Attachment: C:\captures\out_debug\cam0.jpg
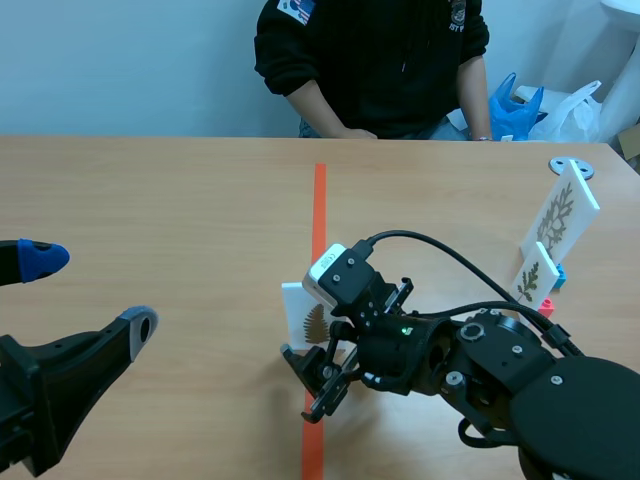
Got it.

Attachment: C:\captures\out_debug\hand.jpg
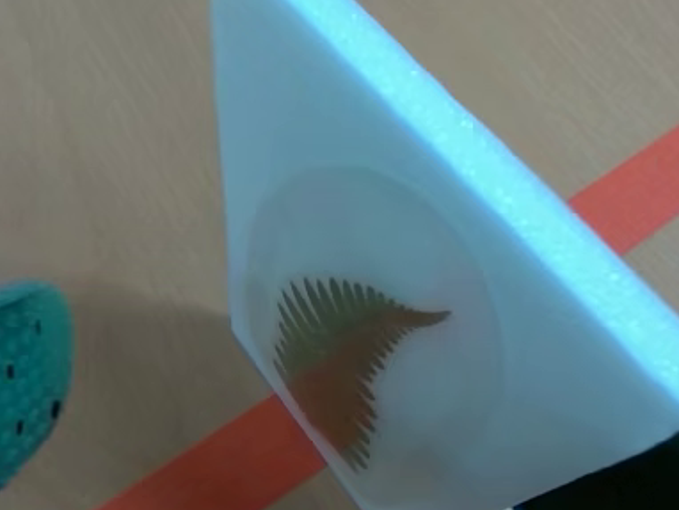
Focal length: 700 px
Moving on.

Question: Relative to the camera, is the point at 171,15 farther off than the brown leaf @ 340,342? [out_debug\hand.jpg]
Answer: yes

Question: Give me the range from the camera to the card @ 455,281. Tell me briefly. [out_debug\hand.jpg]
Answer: Depth: 77 mm.

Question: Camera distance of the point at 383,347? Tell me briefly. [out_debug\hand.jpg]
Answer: The camera is 100 mm from the point at 383,347.

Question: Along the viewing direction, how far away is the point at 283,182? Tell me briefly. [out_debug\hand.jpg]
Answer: Close to 97 mm.

